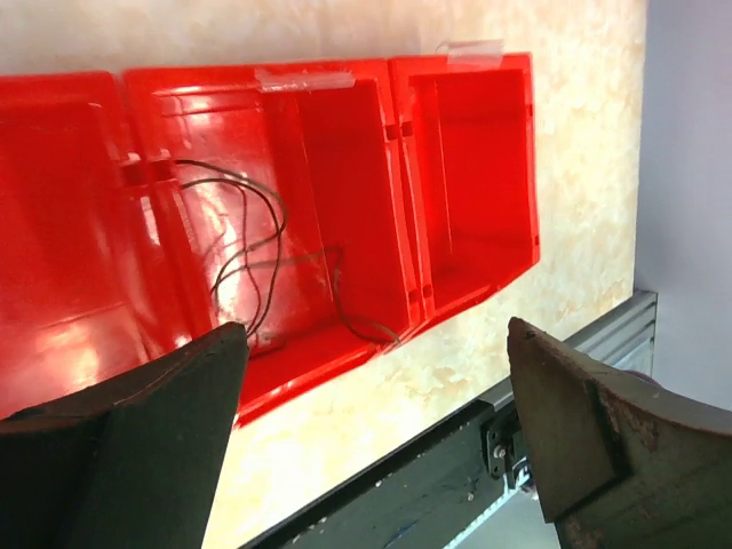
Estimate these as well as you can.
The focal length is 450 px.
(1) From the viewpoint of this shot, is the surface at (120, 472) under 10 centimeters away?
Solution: Yes.
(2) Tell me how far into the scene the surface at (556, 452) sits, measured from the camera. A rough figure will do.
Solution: 11 centimeters.
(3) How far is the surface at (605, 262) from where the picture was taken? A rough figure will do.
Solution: 56 centimeters.
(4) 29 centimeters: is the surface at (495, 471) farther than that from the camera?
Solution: Yes.
